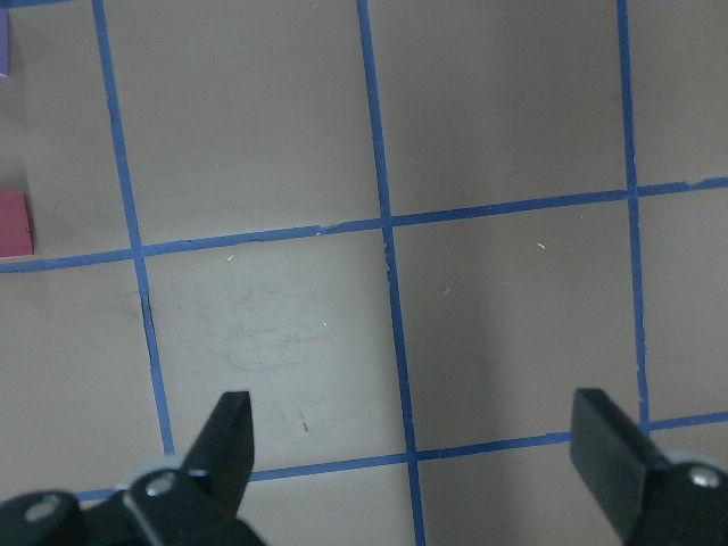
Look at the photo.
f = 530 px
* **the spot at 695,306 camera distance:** 53 cm
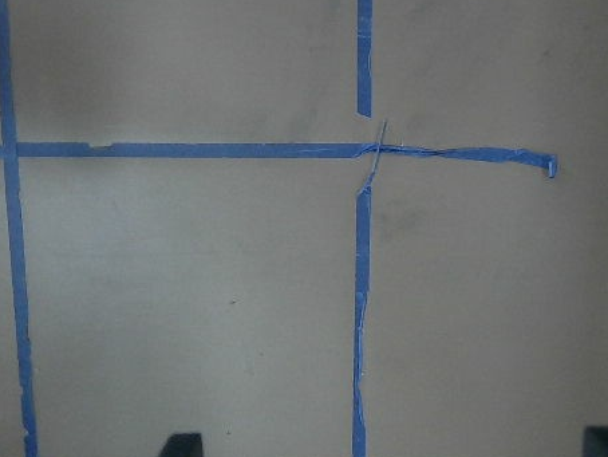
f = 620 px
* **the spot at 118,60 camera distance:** 43 cm
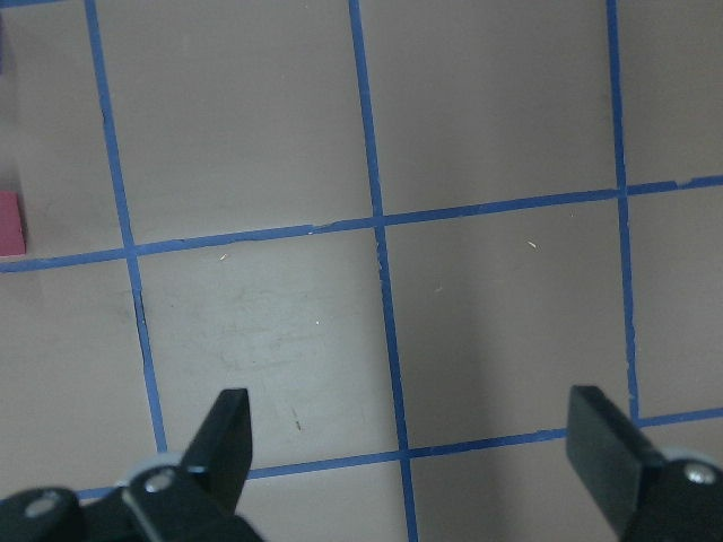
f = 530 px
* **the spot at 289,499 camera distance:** 54 cm
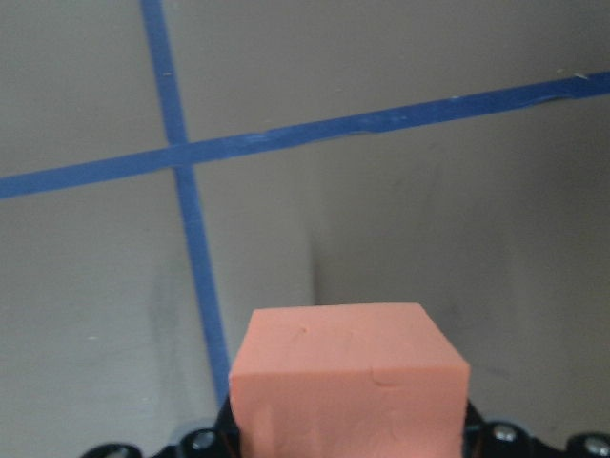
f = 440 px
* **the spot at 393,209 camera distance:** 20 cm
